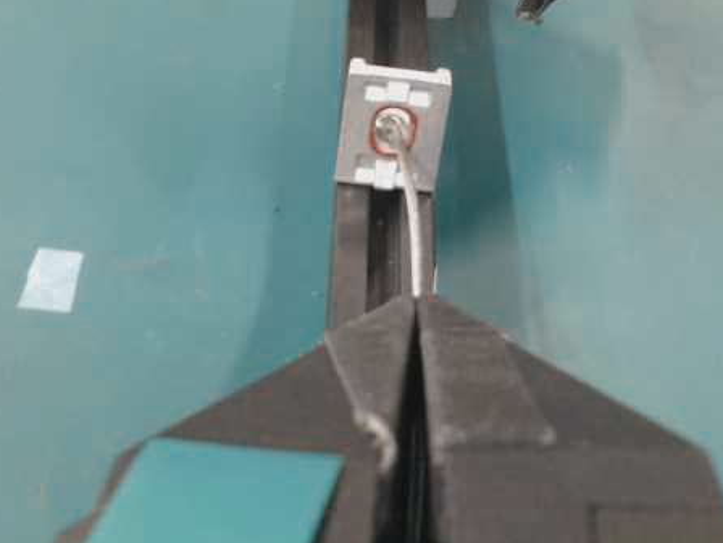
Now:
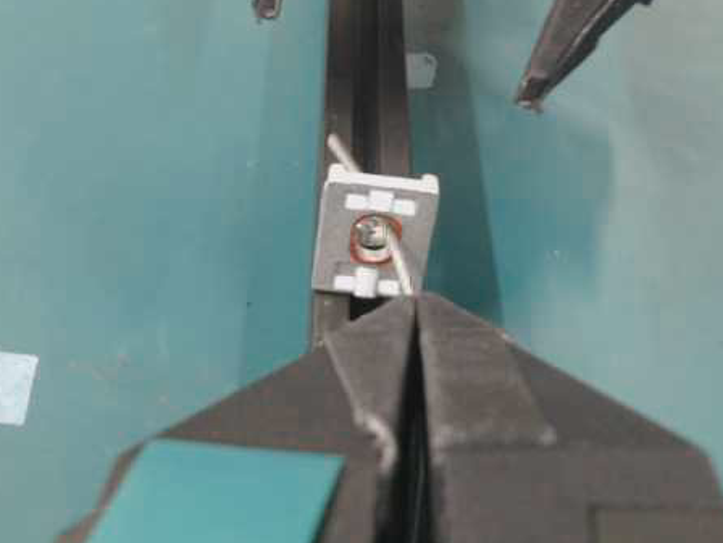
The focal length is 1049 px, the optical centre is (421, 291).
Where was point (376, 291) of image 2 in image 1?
[395, 183]
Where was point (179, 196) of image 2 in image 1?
[209, 111]
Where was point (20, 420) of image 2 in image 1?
[68, 308]
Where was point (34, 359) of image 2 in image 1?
[80, 256]
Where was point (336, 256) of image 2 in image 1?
[357, 148]
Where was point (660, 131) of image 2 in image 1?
[668, 53]
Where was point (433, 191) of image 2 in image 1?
[446, 83]
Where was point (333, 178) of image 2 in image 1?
[353, 71]
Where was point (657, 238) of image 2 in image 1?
[663, 151]
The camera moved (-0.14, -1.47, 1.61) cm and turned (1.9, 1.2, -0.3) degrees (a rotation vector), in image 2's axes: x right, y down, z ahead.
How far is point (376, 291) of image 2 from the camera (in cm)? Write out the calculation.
Match in image 1: (395, 183)
Lens distortion: small
Corrected for the turn = (395, 183) rotated by (-1.9, -1.2, 0.3) degrees = (374, 218)
Shift in y = 218 - 291 = -73 px
Pixels from centre = 218 - 291 = -73 px
Depth = (focal length × move down - pixels from centre × move ahead) / shift = (1049 × (-1.47) - (-73) × 1.61) / (-73) = (-1542.03 - (-117.53)) / (-73) = -1424.5 / (-73) = 19.5 cm
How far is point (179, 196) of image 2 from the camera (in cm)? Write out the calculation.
Match in image 1: (209, 111)
Lens distortion: small
Corrected for the turn = (209, 111) rotated by (-1.9, -1.2, 0.3) degrees = (188, 145)
Shift in y = 145 - 196 = -51 px
Pixels from centre = 145 - 291 = -146 px
Depth = (focal length × move down - pixels from centre × move ahead) / shift = (1049 × (-1.47) - (-146) × 1.61) / (-51) = (-1542.03 - (-235.06)) / (-51) = -1306.97 / (-51) = 25.6 cm
